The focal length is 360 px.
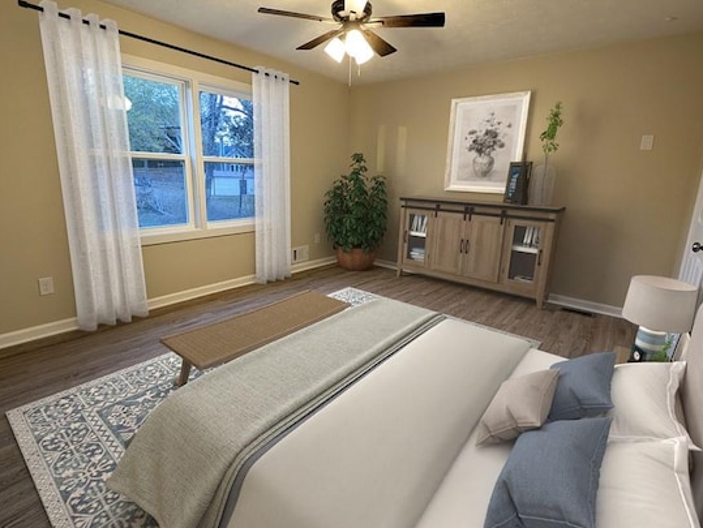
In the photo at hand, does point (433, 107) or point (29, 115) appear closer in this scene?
point (29, 115)

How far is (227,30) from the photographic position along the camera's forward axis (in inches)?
124

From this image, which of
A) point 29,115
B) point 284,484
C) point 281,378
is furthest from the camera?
point 29,115

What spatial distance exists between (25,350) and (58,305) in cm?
37

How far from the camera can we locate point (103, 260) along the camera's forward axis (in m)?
2.85

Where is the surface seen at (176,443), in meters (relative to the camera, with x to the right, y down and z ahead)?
(-0.57, 0.59, 1.21)

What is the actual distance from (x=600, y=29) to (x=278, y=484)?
3.80 metres

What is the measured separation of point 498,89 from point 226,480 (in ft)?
13.7

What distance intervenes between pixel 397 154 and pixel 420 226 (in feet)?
3.61

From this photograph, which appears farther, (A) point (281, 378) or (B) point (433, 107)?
(B) point (433, 107)

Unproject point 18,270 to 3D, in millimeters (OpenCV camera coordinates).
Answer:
(-2369, 41, 2575)

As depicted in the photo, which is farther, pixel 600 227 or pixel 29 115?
pixel 600 227

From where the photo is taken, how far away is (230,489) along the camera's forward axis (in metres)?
1.03

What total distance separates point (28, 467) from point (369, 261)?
3.80 meters

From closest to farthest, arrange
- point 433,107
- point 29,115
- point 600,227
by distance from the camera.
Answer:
1. point 29,115
2. point 600,227
3. point 433,107

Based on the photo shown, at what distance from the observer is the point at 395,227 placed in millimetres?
5009

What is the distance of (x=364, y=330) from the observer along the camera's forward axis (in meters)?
1.87

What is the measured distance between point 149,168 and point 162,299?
1.21 meters

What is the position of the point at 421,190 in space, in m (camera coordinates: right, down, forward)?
(0.91, -0.95, 4.63)

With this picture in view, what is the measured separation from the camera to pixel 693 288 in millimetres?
1591

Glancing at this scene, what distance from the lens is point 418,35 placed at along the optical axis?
10.00ft

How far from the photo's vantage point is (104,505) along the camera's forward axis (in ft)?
4.73

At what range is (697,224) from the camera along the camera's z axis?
100 inches
